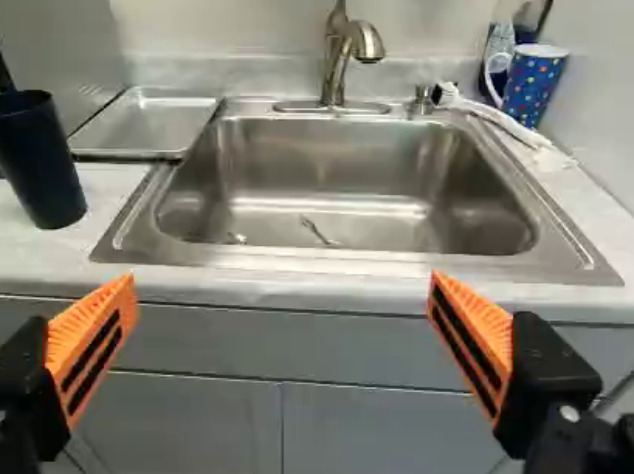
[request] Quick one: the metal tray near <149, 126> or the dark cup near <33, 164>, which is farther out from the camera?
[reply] The metal tray
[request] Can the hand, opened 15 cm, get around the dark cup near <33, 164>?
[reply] Yes
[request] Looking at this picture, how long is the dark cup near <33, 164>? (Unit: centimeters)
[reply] 17.5 cm
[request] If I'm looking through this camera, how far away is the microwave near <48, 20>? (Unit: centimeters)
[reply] 54.1 cm
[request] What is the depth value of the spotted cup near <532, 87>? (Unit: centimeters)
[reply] 64.0 cm
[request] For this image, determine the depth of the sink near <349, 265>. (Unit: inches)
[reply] 16.5 in
